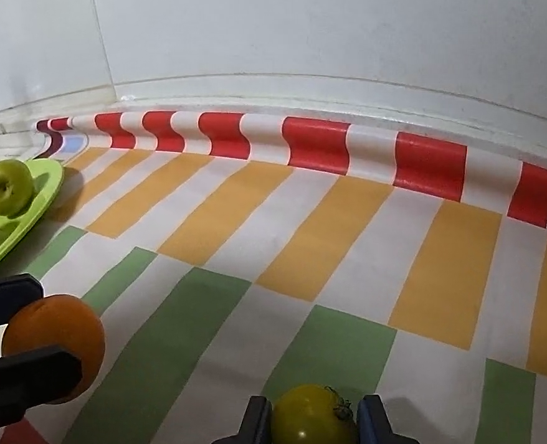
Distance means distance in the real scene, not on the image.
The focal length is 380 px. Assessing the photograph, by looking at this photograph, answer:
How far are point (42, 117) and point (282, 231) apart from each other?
39.8 cm

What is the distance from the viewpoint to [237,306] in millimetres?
172

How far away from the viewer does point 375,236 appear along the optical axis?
20.1 cm

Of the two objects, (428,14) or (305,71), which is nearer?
(428,14)

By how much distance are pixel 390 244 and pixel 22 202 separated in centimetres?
29.0

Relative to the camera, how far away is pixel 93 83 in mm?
362

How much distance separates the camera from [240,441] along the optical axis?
3.46 inches

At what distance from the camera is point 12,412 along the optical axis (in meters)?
0.079

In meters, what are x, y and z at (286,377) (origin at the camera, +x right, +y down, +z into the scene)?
(0.005, 0.059, 0.139)

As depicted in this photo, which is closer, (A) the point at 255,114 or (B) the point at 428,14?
(B) the point at 428,14

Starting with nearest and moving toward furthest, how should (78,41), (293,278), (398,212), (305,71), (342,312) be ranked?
(342,312) → (293,278) → (398,212) → (305,71) → (78,41)

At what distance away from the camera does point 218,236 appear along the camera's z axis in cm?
21.8

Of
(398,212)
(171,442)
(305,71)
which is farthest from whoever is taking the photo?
(305,71)

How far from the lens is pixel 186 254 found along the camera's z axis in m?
0.208

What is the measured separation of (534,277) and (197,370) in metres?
0.170

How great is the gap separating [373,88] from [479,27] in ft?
0.262

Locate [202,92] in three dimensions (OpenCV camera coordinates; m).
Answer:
(-0.059, -0.108, 0.302)

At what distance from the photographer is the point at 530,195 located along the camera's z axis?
0.188 m

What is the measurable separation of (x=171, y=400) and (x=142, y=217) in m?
0.141

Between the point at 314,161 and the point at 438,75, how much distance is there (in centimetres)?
10.1

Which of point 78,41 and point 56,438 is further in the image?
point 78,41

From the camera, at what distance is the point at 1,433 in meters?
0.127

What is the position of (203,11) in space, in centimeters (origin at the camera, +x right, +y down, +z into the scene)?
(-5.6, -16.3, 25.9)
